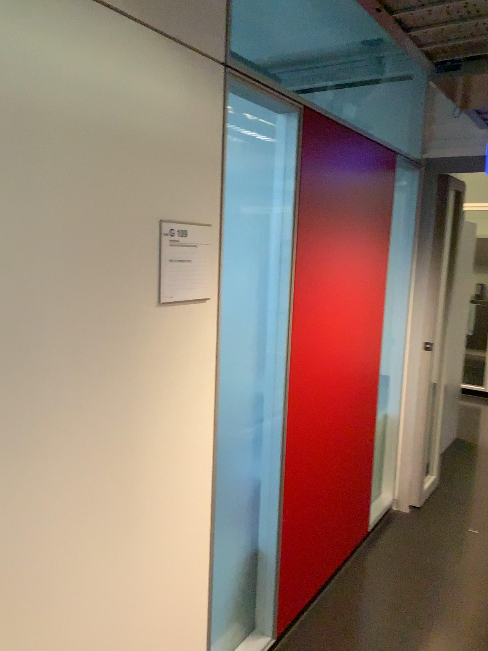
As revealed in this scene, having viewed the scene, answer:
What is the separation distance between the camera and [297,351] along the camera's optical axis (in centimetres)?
207

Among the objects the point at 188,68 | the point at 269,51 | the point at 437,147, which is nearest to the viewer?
the point at 188,68

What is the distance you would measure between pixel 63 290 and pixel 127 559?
731 millimetres

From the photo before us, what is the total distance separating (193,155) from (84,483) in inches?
34.3

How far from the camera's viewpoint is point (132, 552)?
141 cm

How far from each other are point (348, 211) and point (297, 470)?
1.12 meters

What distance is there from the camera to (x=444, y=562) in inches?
114

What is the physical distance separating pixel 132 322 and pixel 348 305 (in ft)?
4.52

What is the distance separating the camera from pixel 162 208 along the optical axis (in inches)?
53.7

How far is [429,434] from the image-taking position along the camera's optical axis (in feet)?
12.2

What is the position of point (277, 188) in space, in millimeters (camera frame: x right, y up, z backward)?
(124, 473, -1968)

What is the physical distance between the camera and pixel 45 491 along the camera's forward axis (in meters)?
1.15

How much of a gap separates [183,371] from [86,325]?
373 mm

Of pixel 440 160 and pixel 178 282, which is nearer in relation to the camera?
pixel 178 282

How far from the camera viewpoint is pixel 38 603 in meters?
1.16

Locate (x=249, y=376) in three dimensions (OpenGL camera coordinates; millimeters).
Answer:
(23, -220, -2053)

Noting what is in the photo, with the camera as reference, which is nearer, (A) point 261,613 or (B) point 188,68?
(B) point 188,68

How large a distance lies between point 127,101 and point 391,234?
7.23 feet

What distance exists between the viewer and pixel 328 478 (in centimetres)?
252

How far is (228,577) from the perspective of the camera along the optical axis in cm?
185

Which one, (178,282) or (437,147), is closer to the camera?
(178,282)

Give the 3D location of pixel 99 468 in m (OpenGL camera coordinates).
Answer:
(-0.34, -0.35, -1.28)

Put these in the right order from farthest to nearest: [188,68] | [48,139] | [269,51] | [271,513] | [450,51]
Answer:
[269,51]
[271,513]
[450,51]
[188,68]
[48,139]
